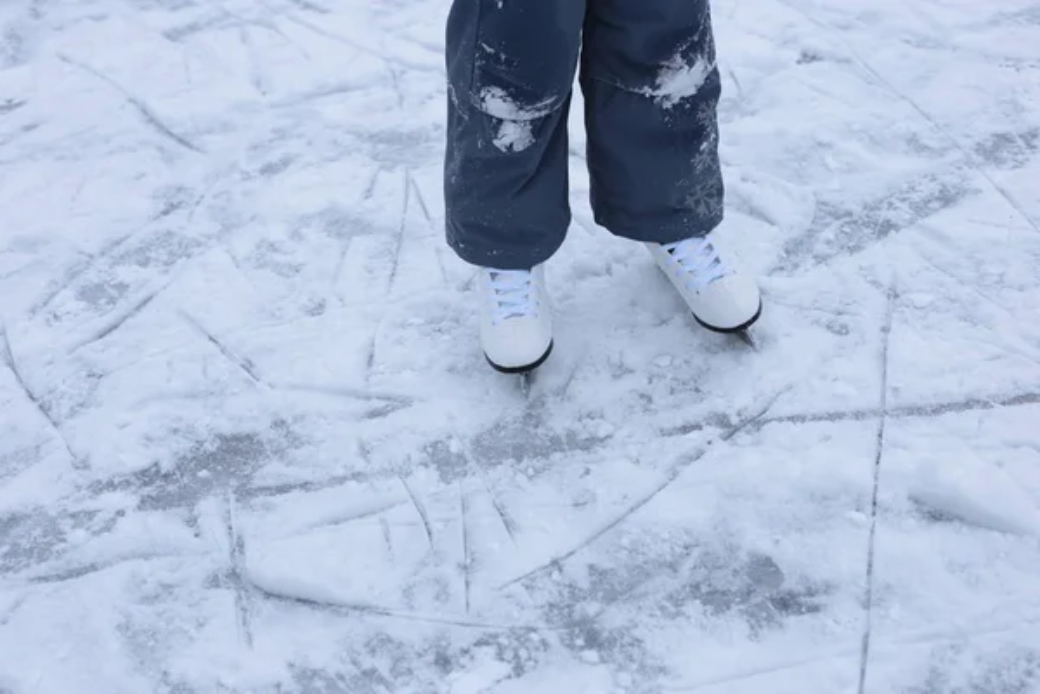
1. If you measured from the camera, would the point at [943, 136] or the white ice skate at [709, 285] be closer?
the white ice skate at [709, 285]
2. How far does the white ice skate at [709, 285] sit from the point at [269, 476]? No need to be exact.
roughly 0.6m
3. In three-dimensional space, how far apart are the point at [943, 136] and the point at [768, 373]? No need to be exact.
roughly 0.6m
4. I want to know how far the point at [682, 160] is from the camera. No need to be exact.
roughly 1.8m
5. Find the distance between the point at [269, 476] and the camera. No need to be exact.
roughly 1.8m
